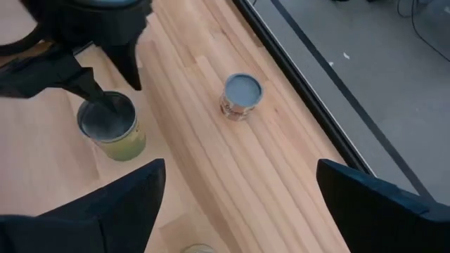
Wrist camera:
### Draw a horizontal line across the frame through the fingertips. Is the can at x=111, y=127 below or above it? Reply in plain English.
The can at x=111, y=127 appears above the fingertips in the frame.

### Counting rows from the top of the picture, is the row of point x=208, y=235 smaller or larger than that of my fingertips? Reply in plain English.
The row number is larger for point x=208, y=235.

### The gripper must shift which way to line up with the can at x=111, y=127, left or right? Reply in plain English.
Hmm, left.

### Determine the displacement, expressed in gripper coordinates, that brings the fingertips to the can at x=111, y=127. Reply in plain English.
Go 14.6 cm left, 4.0 cm down and 16.2 cm forward.

